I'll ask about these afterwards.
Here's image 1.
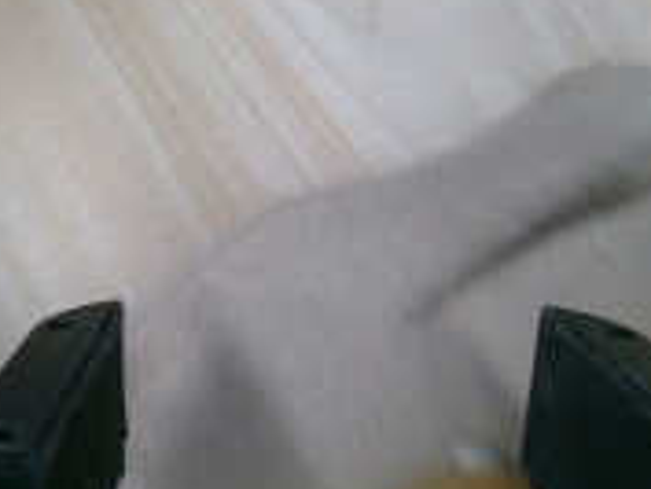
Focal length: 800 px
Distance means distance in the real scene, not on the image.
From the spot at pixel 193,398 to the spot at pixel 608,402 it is 7cm.
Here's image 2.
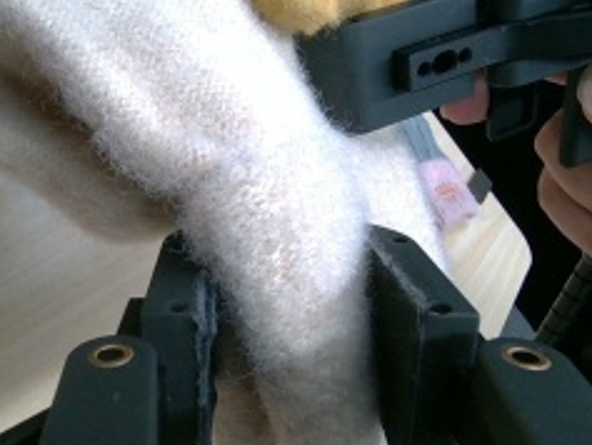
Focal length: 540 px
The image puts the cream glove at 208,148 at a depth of 8cm.
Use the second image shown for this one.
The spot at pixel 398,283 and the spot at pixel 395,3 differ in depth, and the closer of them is the spot at pixel 398,283.
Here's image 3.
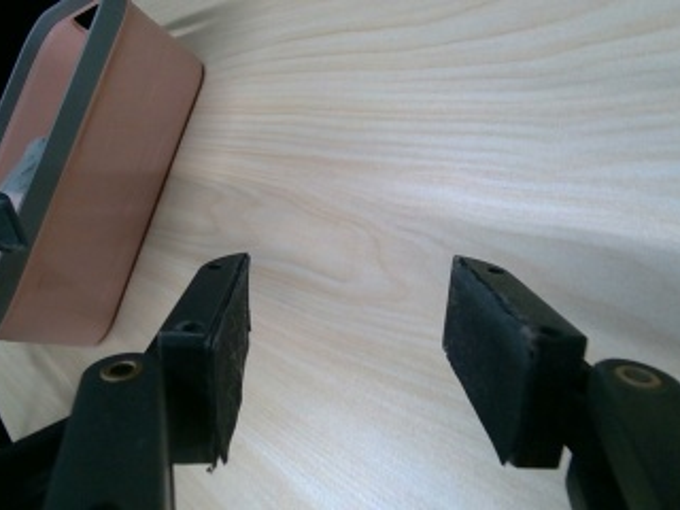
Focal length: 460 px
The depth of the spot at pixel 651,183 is 15cm.
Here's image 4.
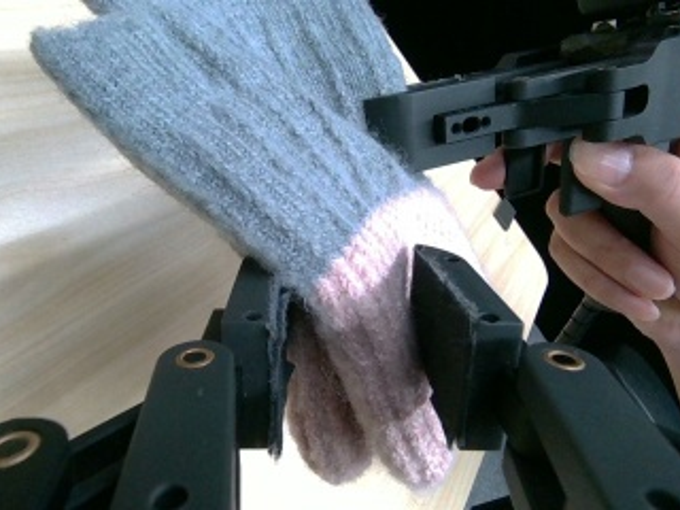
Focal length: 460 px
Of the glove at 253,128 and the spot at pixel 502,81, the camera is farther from the spot at pixel 502,81.
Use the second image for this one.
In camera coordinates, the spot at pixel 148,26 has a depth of 8cm.
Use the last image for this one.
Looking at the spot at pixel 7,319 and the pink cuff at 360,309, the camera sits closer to the pink cuff at 360,309.
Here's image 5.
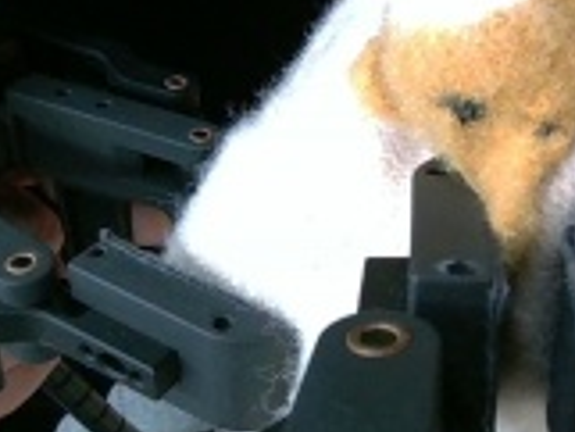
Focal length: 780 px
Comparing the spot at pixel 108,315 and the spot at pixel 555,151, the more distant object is the spot at pixel 108,315.
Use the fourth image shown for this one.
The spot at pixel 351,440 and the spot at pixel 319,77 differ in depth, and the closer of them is the spot at pixel 351,440.
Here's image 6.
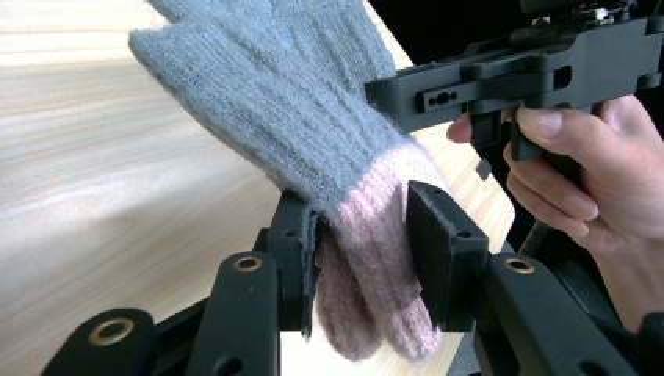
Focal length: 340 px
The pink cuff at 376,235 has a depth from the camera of 9cm.
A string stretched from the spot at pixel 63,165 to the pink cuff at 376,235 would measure 19cm.
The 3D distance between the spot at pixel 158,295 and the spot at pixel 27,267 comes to 6cm.
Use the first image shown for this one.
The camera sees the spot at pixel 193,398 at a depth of 12cm.
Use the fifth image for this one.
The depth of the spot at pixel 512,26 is 9cm.
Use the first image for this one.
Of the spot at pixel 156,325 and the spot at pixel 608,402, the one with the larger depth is the spot at pixel 156,325.
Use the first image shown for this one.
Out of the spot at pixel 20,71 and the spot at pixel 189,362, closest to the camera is the spot at pixel 189,362.
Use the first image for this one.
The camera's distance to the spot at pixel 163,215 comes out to 16cm.
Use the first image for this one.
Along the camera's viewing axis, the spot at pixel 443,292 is 12cm out.
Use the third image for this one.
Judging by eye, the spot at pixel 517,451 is 7cm from the camera.
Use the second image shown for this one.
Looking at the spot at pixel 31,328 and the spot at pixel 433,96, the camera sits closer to the spot at pixel 433,96.
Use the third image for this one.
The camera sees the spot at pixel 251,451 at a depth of 22cm.
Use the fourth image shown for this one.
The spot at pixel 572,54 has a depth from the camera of 17cm.
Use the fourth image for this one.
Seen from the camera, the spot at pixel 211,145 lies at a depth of 8cm.
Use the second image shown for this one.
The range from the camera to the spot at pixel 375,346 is 9cm.
